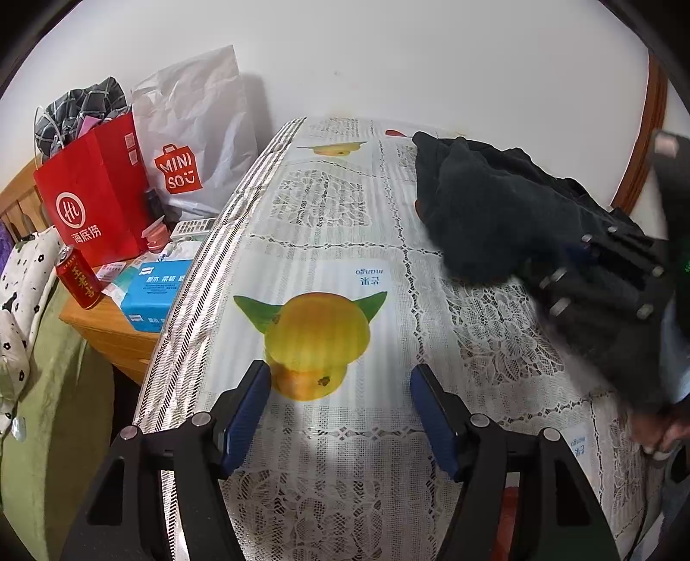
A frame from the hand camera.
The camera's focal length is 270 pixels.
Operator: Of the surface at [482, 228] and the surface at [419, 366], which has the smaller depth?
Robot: the surface at [419, 366]
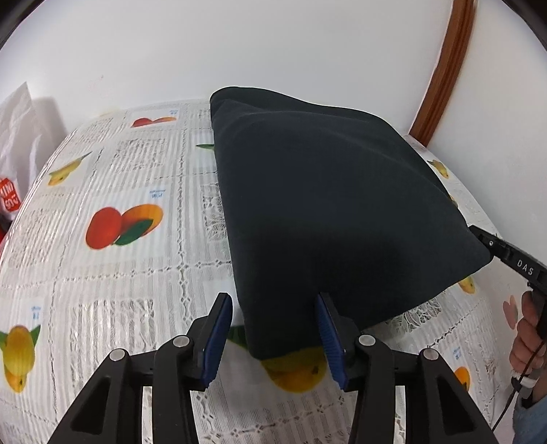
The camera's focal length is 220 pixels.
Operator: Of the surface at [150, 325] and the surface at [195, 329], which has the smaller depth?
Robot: the surface at [195, 329]
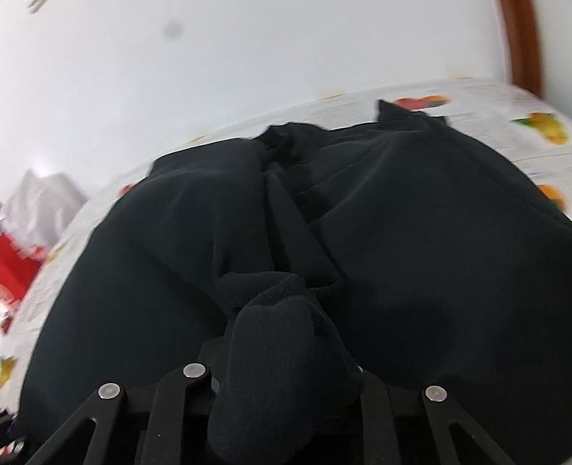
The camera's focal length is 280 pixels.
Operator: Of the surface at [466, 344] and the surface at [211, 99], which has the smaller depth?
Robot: the surface at [466, 344]
